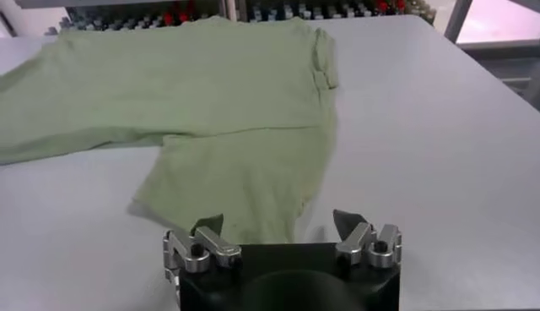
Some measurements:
**Is it more than 90cm from the camera to the shirt at [211, 93]? Write 1 for yes and 0 for no.**
0

**Report the depth value at the spot at pixel [369, 190]. Give it in cm. Round it.**
The depth at the spot at pixel [369, 190] is 27cm.

**What's the distance to the spot at pixel [244, 226] from the camera position, in cm? Round it.**
The depth of the spot at pixel [244, 226] is 24cm.

**i need the depth for the spot at pixel [326, 201]
Give it in cm. Round it.**
The depth of the spot at pixel [326, 201] is 26cm.

**what's the real distance the shirt at [211, 93] to the spot at pixel [283, 181]
Give it in cm. Round it.**
The real-world distance between the shirt at [211, 93] and the spot at pixel [283, 181] is approximately 21cm.

**How much deeper does the spot at pixel [297, 87] sit in the image than the spot at pixel [283, 181], in cm? Round it.**
The difference in camera distance, the spot at pixel [297, 87] minus the spot at pixel [283, 181], is 14cm.

**what depth is the spot at pixel [313, 98] at
Give it in cm. Round it.**
The spot at pixel [313, 98] has a depth from the camera of 39cm.

**At what distance from the camera does the spot at pixel [115, 153] appear, in cm? Round it.**
Seen from the camera, the spot at pixel [115, 153] lies at a depth of 33cm.

